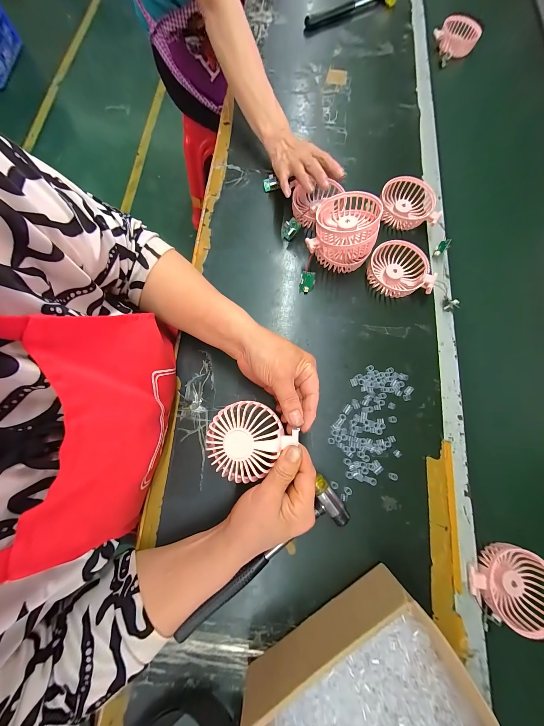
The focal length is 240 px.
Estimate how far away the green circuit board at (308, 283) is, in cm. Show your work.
Edges: (309, 271), (305, 294)
True span parallel to the image plane ≈ 3.8 cm
Span in the image = √((309 - 305)² + (294 - 271)²) = 23 px
Depth = focal length · true span / span in the image = 240 · 3.8 / 23 = 39.7 cm
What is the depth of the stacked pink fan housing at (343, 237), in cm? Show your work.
Edges: (344, 191), (344, 273)
True span parallel to the image plane ≈ 12.8 cm
Span in the image = 273 - 191 = 82 px
Depth = focal length · true span / span in the image = 240 · 12.8 / 82 = 37.5 cm
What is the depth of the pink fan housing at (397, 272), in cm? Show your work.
Edges: (366, 275), (435, 275)
True span parallel to the image plane ≈ 11.2 cm
Span in the image = 435 - 366 = 69 px
Depth = focal length · true span / span in the image = 240 · 11.2 / 69 = 39.0 cm
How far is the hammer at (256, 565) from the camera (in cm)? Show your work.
Edges: (326, 479), (178, 643)
True span parallel to the image plane ≈ 27.0 cm
Span in the image = √((326 - 178)² + (643 - 479)²) = 221 px
Depth = focal length · true span / span in the image = 240 · 27.0 / 221 = 29.3 cm
